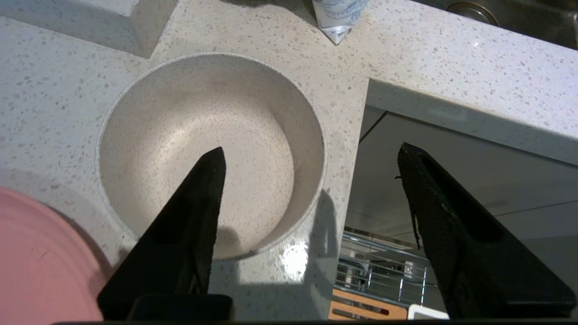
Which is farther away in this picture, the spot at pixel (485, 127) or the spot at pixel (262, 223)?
The spot at pixel (485, 127) is further.
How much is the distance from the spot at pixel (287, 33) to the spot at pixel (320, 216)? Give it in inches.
I'd say 6.0 inches.
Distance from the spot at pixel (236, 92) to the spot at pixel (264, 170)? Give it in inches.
About 2.2 inches, straight-line.
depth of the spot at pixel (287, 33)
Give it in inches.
About 9.5 inches from the camera.
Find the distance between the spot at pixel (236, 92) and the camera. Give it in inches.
Maybe 7.8 inches.
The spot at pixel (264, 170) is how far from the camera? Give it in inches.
Roughly 8.1 inches.
